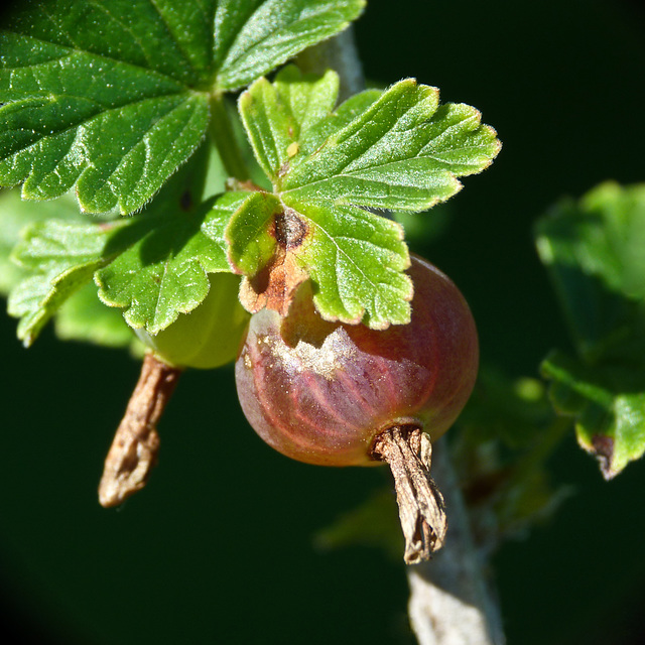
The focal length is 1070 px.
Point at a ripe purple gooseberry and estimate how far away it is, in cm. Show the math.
Pixel: (366, 392)
Opposite edges: (245, 344), (450, 422)
Size in the image = sqrt((450 - 245)**2 + (422 - 344)**2) = 219 px
Real size ~ 1.2 cm
Distance = focal length * real size / size in the image = 1070 * 1.2 / 219 = 5.9 cm
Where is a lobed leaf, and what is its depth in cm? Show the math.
Pixel: (373, 147)
Opposite edges: (254, 143), (496, 153)
Size in the image = sqrt((496 - 254)**2 + (153 - 143)**2) = 242 px
Real size ~ 1.4 cm
Distance = focal length * real size / size in the image = 1070 * 1.4 / 242 = 6.2 cm
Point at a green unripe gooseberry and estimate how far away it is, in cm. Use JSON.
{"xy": [204, 329], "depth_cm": 6.5}
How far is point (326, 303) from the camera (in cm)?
5.8
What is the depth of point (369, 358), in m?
0.059
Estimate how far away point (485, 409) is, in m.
0.087
